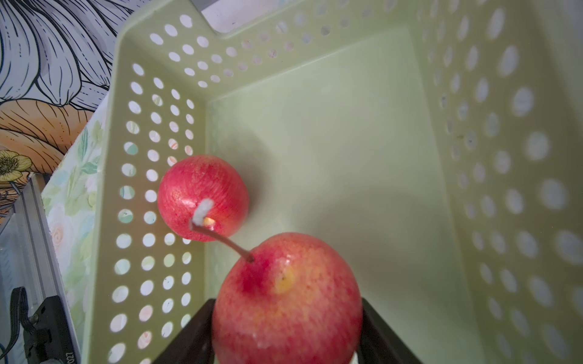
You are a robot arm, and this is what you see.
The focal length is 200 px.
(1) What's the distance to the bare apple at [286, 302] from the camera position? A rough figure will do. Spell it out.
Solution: seven centimetres
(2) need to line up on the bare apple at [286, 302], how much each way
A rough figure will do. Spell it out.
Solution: zero centimetres left / two centimetres up
